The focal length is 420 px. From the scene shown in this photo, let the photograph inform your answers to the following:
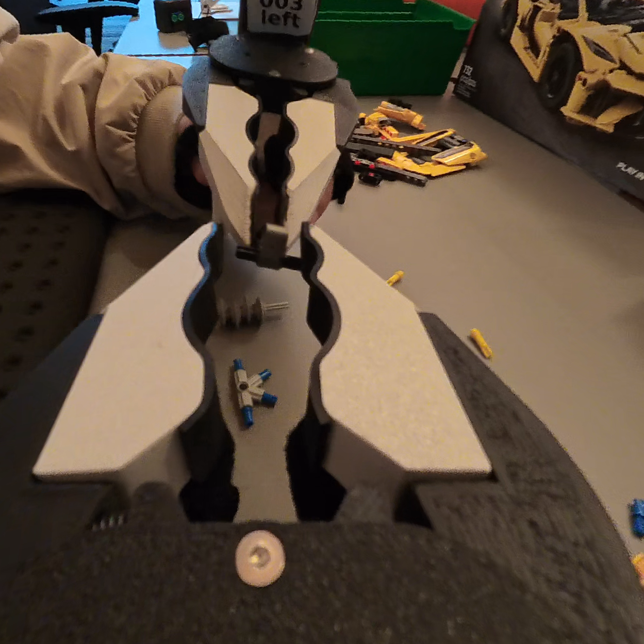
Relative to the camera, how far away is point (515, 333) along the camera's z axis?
30.5 cm

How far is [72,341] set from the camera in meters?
0.081

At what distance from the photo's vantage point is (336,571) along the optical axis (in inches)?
2.09

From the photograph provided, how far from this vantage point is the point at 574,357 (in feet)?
0.973

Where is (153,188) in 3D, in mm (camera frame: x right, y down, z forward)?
(-136, -107, 303)

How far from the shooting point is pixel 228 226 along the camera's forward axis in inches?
6.33

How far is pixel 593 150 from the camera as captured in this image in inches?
18.58

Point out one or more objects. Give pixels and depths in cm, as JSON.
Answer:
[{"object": "green bin", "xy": [389, 45], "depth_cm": 55.1}, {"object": "grey worm gear", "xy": [244, 313], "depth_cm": 27.7}, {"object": "short black axle", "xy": [291, 262], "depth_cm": 14.5}]

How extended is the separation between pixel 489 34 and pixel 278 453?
613mm

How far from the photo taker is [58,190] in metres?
0.319

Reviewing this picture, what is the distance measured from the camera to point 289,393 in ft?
0.815

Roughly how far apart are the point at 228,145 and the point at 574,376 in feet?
0.817

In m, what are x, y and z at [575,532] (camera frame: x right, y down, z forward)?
(0.032, 0.027, 0.065)

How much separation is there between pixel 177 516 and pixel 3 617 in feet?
0.067

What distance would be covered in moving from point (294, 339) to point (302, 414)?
0.177 ft
